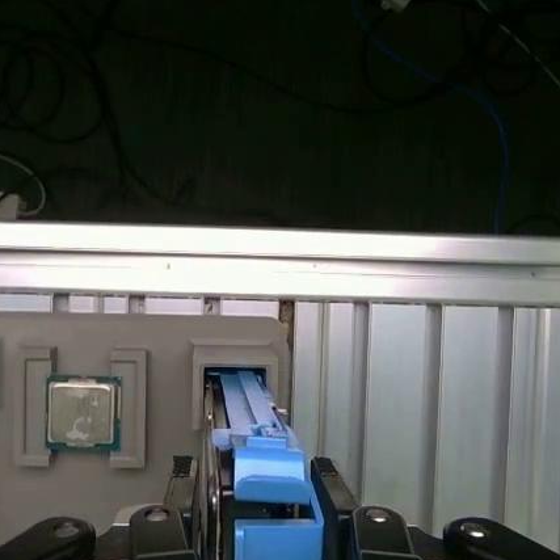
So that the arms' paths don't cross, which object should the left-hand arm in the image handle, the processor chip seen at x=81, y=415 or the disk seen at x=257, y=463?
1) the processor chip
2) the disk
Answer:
1) the processor chip
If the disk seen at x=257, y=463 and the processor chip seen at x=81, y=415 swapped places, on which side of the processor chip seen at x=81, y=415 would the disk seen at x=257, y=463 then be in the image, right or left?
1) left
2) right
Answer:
1) left
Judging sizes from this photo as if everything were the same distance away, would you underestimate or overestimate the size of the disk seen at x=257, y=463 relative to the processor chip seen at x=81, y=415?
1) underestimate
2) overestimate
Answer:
2) overestimate
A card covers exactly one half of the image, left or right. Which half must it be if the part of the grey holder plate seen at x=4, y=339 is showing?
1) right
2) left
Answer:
1) right
